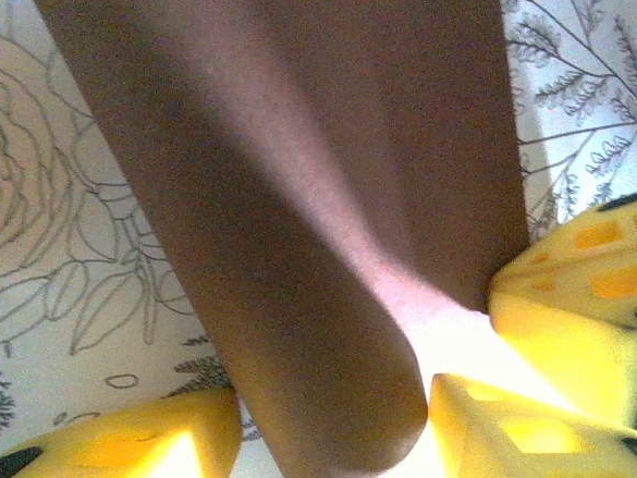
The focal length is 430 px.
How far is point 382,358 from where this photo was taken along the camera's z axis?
0.337 ft

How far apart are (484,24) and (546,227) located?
5.7 centimetres

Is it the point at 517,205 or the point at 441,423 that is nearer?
the point at 441,423

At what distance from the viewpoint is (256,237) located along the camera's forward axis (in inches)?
3.20

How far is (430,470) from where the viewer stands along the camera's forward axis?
122 mm

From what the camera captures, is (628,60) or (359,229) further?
(628,60)

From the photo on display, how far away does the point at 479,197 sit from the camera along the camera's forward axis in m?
0.10

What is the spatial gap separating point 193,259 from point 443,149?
59 millimetres

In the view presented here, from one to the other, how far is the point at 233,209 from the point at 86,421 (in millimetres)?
45

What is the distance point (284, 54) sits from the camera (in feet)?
0.25

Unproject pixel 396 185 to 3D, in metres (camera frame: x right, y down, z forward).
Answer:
(0.017, -0.012, 0.092)

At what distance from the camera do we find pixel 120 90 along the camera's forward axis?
0.07 metres

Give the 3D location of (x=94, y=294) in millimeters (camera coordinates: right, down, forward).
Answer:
(-39, 10, 74)

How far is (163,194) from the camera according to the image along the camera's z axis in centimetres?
7.4

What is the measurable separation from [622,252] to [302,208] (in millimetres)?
72

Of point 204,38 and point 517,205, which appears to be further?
point 517,205

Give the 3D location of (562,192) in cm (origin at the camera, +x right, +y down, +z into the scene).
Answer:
(6.7, -1.3, 11.6)

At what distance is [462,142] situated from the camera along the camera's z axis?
9.7 centimetres

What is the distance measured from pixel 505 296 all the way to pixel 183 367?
0.08 metres

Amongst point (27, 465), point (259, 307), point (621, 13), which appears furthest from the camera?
point (621, 13)

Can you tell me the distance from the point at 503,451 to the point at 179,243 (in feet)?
0.20

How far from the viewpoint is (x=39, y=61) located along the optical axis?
62 mm

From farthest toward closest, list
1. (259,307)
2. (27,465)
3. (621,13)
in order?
1. (621,13)
2. (259,307)
3. (27,465)
